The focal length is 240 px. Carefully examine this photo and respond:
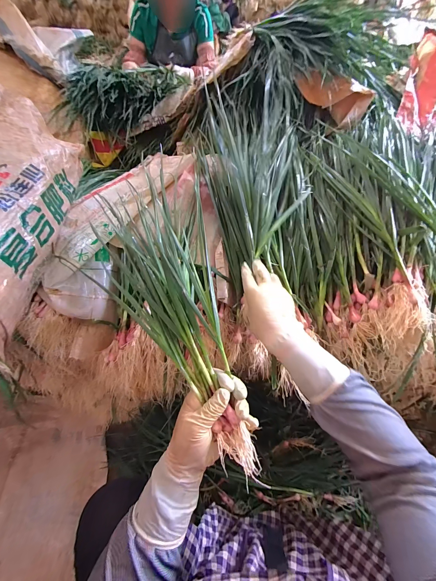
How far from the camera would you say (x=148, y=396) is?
1.510 ft

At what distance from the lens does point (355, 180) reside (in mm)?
502

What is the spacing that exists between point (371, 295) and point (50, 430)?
37.65 inches

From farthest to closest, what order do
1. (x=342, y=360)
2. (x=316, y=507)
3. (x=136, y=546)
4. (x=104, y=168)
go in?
(x=104, y=168) → (x=316, y=507) → (x=342, y=360) → (x=136, y=546)

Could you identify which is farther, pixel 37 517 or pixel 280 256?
pixel 37 517

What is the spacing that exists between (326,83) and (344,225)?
39.6 cm

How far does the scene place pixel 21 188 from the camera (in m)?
0.433

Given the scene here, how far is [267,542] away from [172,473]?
0.871ft

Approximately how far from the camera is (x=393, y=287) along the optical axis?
1.332ft

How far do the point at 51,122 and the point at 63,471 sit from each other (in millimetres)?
1117

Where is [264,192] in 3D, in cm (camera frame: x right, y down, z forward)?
(9.5, -20.0, 49.2)

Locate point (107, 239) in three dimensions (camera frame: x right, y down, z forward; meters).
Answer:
(-0.236, -0.109, 0.515)

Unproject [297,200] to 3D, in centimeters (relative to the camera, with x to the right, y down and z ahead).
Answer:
(16.6, -18.7, 50.1)

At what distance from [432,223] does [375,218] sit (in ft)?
0.284

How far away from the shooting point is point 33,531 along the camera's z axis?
633 millimetres

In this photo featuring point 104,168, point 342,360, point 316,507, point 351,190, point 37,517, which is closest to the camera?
point 342,360

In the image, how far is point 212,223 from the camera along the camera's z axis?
1.756 ft

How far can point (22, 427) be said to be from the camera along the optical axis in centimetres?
75.6

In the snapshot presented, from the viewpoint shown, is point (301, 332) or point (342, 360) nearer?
point (301, 332)

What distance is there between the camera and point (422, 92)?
827 millimetres

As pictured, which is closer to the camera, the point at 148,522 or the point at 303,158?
the point at 148,522

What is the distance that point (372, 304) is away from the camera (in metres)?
0.414

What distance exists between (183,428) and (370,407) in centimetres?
21.6
